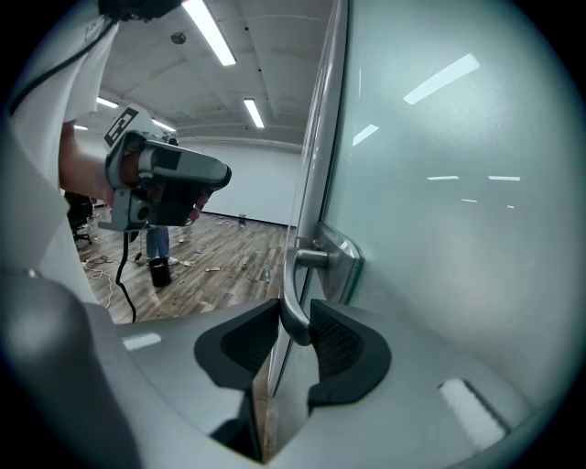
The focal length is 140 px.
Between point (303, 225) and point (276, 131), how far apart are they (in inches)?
170.15

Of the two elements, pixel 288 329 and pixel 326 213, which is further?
pixel 326 213

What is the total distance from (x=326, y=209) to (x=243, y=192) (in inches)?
168.02

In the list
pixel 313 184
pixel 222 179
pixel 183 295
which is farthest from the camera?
pixel 183 295

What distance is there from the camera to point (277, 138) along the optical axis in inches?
142.76

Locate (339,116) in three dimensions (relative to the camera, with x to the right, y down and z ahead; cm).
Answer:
(9.5, -24.6, 24.3)

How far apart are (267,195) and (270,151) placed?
1.333 metres

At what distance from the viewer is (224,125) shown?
133.28 inches

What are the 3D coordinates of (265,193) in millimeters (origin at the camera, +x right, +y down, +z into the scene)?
(-915, -1112, 4062)

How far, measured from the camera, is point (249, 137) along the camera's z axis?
11.781ft

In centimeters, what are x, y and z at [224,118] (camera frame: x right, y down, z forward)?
(-209.1, -331.8, 318.4)

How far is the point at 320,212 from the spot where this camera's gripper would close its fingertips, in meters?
0.218

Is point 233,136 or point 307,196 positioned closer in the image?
point 307,196

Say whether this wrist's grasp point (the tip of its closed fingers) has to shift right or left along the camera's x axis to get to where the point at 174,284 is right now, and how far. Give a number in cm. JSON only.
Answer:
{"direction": "left", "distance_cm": 140.8}

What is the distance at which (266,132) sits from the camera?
3.502 meters

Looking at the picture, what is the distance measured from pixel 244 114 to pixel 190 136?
2121 millimetres

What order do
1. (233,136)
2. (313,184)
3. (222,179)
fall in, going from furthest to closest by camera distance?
(233,136) → (313,184) → (222,179)

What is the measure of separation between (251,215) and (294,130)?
9.380ft

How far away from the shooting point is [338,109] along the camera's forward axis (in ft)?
0.778

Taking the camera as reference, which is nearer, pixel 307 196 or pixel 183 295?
pixel 307 196

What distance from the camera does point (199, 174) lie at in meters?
0.125

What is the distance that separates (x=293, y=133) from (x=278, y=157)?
820 millimetres

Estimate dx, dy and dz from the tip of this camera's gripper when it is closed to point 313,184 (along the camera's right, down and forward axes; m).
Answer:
(0.045, -0.148, 0.172)

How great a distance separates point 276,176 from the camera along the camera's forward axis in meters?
3.949

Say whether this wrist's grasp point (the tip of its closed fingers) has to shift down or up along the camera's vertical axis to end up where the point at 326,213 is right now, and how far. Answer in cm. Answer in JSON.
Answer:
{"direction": "up", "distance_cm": 8.8}

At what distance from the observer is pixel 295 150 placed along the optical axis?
379.1cm

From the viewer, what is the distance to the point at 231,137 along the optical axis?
138.70 inches
